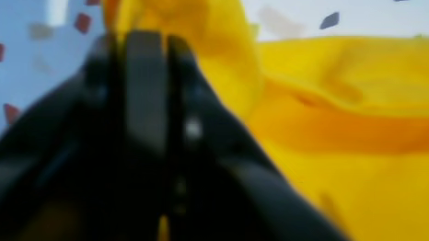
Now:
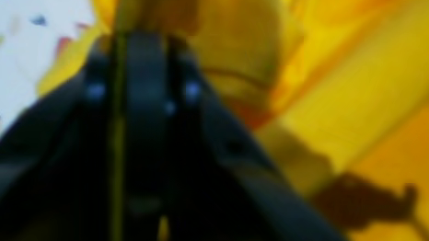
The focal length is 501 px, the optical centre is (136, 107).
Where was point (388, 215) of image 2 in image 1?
out of view
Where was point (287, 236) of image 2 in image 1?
on the gripper
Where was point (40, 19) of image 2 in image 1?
out of view
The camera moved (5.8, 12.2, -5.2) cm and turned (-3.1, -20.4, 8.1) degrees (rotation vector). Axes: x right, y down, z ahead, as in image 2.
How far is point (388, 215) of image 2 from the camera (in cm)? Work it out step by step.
Same point in image 1: out of view, so can't triangulate
Depth by eye ≈ 17.6 cm
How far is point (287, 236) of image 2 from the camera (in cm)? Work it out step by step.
Same point in image 1: it moves with the camera, so can't triangulate
Depth by eye ≈ 6.7 cm
